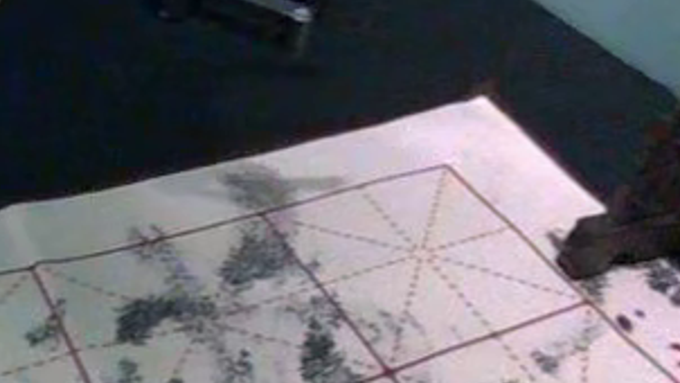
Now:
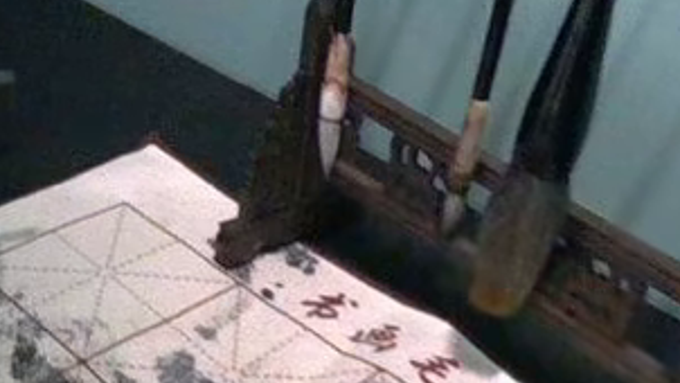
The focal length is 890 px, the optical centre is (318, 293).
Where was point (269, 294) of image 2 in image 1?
[626, 324]
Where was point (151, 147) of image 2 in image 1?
[482, 101]
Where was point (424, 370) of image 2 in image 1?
out of view
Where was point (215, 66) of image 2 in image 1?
[556, 10]
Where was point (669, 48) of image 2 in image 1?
out of view
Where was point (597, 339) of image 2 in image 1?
out of view
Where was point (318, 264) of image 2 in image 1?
out of view
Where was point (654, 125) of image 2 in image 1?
out of view
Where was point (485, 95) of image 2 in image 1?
out of view
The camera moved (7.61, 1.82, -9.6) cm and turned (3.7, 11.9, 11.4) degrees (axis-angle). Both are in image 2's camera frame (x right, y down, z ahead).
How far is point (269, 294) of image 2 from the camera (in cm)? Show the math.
In image 1: (626, 324)
Lens distortion: small
Corrected for the turn = (626, 324) rotated by (-3.7, -11.9, -11.4) degrees = (437, 338)
Parallax in x = 437 - 269 = 168 px
Pixels from centre = 437 - 318 = 119 px
Depth = (focal length * move right - pixels from centre * move ahead) / parallax = (890 * 7.61 - 119 * (-9.6)) / 168 = (6772.9 - (-1142.4)) / 168 = 7915.3 / 168 = 47.1 cm
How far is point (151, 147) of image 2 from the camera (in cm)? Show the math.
In image 1: (482, 101)
Lens distortion: small
Corrected for the turn = (482, 101) rotated by (-3.7, -11.9, -11.4) degrees = (261, 152)
Parallax in x = 261 - 151 = 110 px
Pixels from centre = 261 - 318 = -57 px
Depth = (focal length * move right - pixels from centre * move ahead) / parallax = (890 * 7.61 - (-57) * (-9.6)) / 110 = (6772.9 - 547.2) / 110 = 6225.7 / 110 = 56.6 cm
